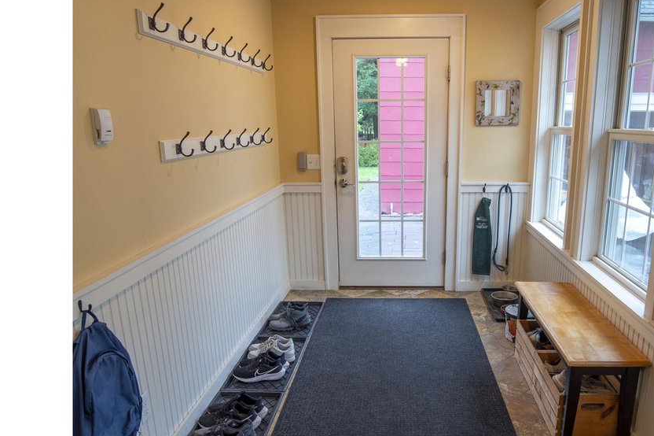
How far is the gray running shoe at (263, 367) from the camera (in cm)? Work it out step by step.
Opposite edges: (232, 371), (288, 364)
True size across the view ≈ 30.9 cm
Size in the image = √((288 − 232)² + (371 − 364)²) = 56 px
Focal length ≈ 510 px
Distance = focal length × true size / size in the image = 510 × 30.9 / 56 = 281.4 cm
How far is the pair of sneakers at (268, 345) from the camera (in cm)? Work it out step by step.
Opposite edges: (248, 349), (295, 355)
True size across the view ≈ 27.6 cm
Size in the image = √((295 − 248)² + (355 − 349)²) = 47 px
Distance = focal length × true size / size in the image = 510 × 27.6 / 47 = 299.5 cm
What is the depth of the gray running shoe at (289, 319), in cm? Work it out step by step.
Opposite edges: (268, 321), (311, 322)
True size across the view ≈ 29.2 cm
Size in the image = √((311 − 268)² + (322 − 321)²) = 43 px
Distance = focal length × true size / size in the image = 510 × 29.2 / 43 = 346.3 cm
